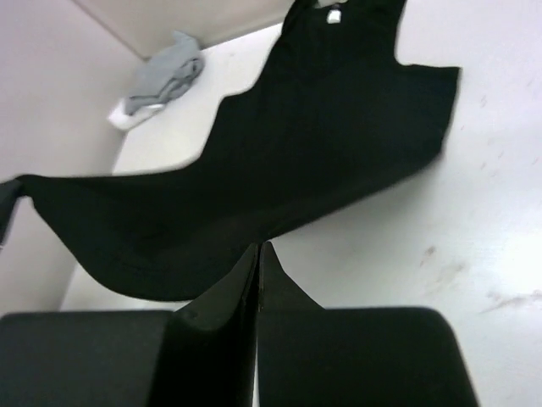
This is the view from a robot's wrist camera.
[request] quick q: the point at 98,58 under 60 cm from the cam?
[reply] no
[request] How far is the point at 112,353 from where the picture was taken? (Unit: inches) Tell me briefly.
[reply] The range from the camera to the point at 112,353 is 1.2 in.
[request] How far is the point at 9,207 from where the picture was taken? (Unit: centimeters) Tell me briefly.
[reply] The range from the camera to the point at 9,207 is 39.1 cm.
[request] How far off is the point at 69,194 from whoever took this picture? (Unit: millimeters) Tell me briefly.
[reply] The estimated depth of the point at 69,194 from the camera is 397 mm.
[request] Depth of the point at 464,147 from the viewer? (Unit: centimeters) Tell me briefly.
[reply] The distance between the lens and the point at 464,147 is 37.4 cm.
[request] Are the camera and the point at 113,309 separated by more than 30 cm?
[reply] yes
